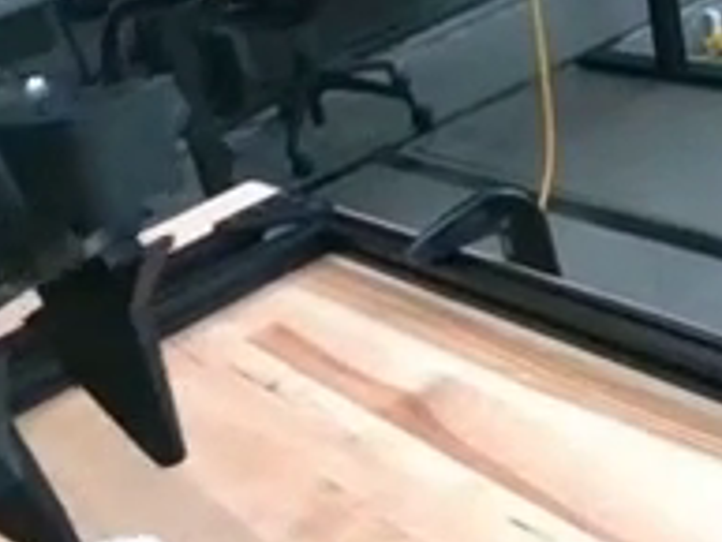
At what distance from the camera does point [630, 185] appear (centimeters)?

Depth: 305.8 cm.

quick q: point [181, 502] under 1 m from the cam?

Yes.

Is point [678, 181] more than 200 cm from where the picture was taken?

Yes.

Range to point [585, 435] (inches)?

About 20.7 in.

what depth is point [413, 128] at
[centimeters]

Roughly 362.8 cm.

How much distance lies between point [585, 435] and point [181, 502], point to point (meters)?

About 0.189 m, straight-line.

